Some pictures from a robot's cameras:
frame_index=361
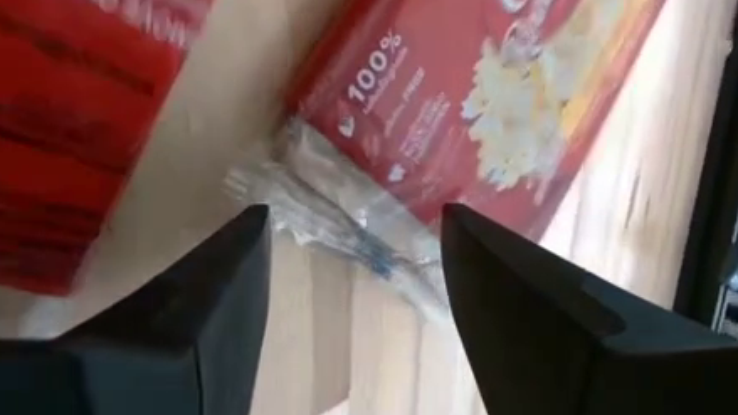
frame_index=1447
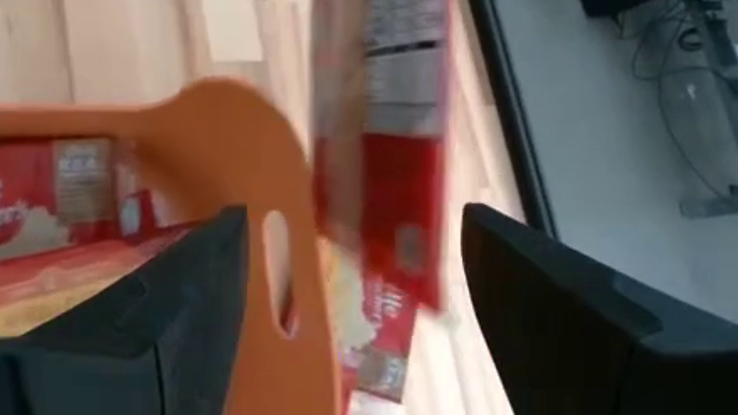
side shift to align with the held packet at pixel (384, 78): 1.4 centimetres to the right
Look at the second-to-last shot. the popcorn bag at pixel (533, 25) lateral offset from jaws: 4.8 centimetres to the right
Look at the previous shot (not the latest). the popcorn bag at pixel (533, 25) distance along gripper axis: 4.7 centimetres
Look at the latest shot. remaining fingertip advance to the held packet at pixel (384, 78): 7.9 centimetres
